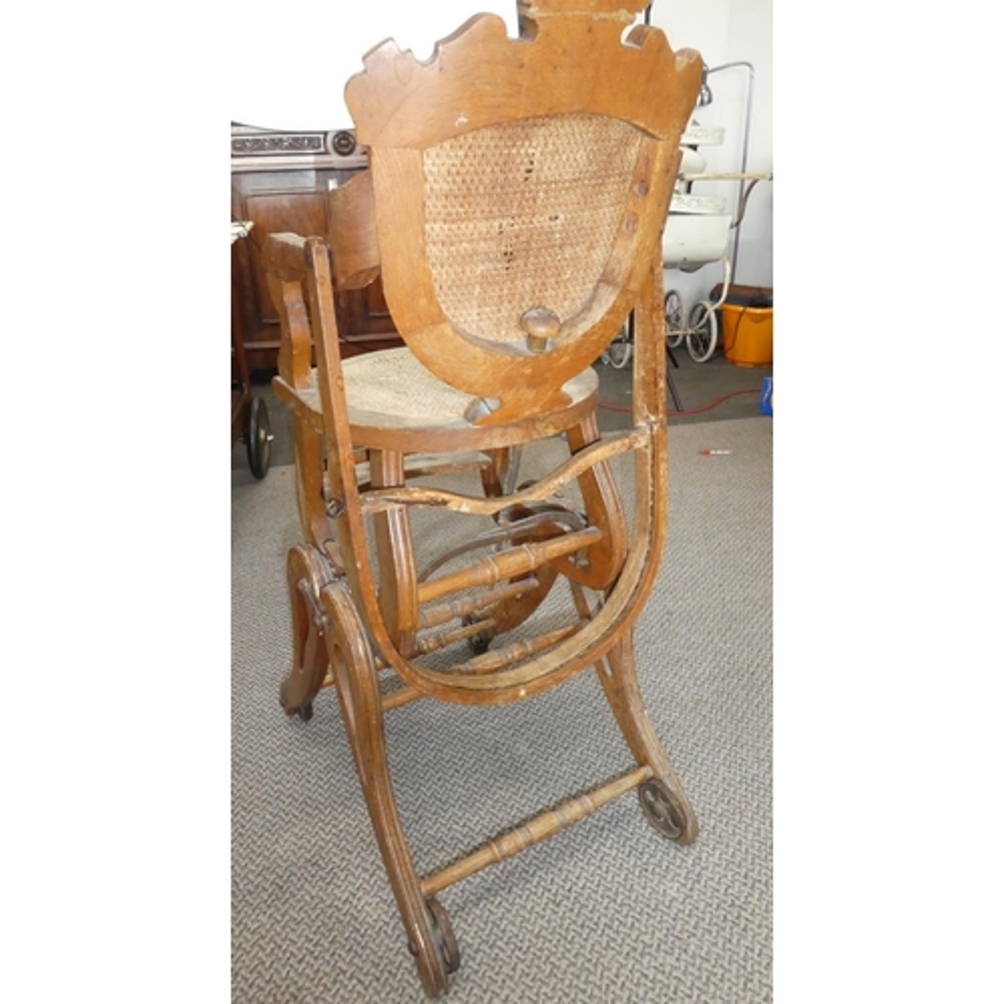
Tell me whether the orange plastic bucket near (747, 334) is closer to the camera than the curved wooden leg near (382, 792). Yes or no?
No.
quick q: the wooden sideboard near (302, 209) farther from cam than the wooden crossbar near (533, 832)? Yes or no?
Yes.
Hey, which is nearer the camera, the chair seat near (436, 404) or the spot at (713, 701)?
The chair seat near (436, 404).
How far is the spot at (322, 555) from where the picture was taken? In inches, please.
57.1 inches.
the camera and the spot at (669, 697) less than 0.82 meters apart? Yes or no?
No.
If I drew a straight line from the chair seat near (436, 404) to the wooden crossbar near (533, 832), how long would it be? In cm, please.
55.5 centimeters.
